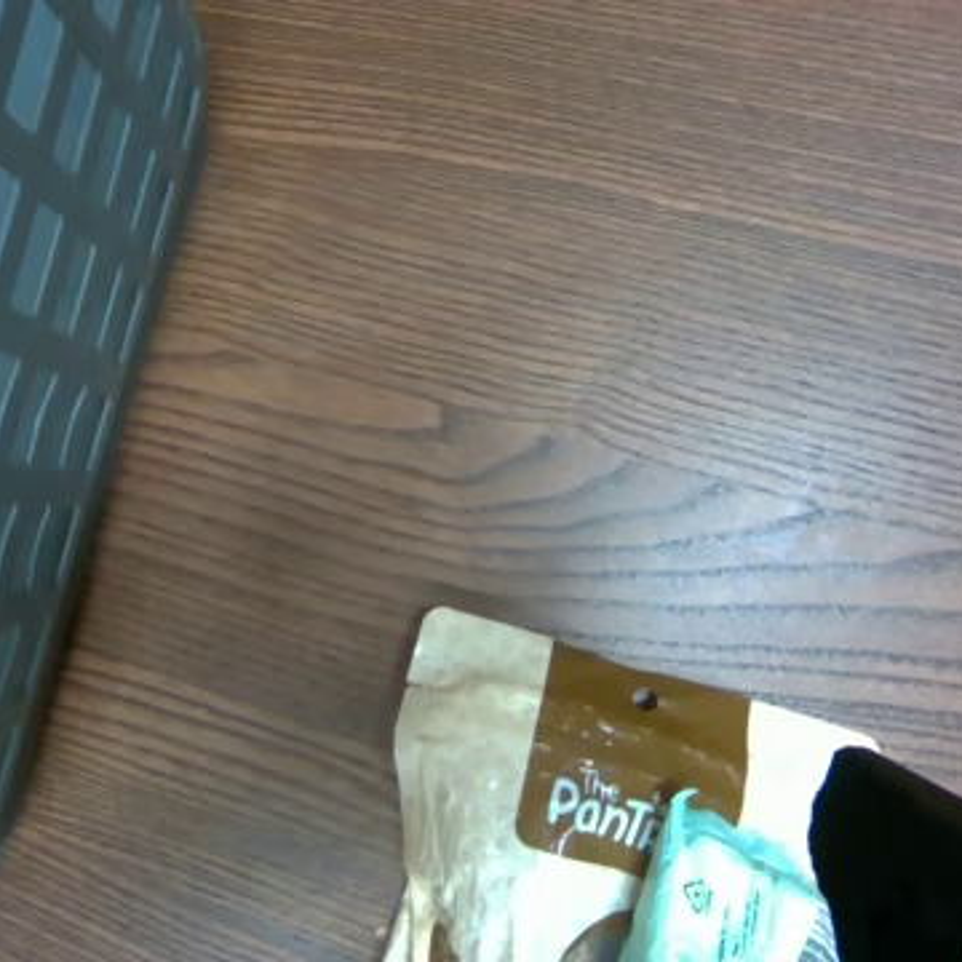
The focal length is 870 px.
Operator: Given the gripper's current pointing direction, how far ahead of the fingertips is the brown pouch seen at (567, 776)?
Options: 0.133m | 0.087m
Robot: 0.133m
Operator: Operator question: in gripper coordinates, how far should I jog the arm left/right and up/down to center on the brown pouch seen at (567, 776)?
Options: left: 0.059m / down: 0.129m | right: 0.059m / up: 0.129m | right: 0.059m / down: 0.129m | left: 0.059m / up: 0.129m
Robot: right: 0.059m / down: 0.129m
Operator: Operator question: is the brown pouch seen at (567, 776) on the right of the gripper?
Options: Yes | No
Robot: Yes
